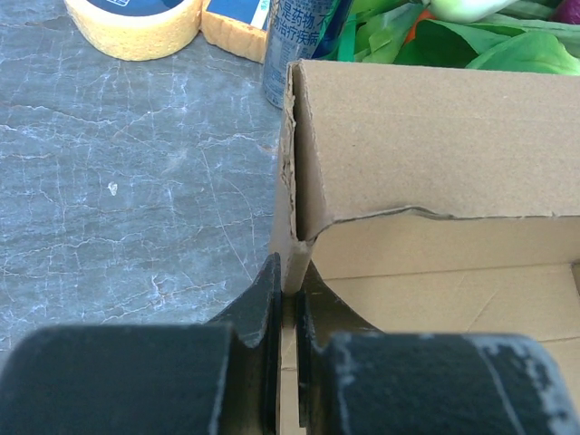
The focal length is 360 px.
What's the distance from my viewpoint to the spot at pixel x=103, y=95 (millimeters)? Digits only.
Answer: 285
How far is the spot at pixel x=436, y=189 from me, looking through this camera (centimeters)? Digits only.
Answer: 8.2
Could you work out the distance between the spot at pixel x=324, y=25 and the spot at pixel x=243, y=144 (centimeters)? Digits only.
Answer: 10.9
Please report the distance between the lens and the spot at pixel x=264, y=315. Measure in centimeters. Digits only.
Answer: 8.5
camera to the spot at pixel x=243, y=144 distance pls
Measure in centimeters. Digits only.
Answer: 29.0
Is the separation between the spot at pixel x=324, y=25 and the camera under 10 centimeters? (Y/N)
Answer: N.
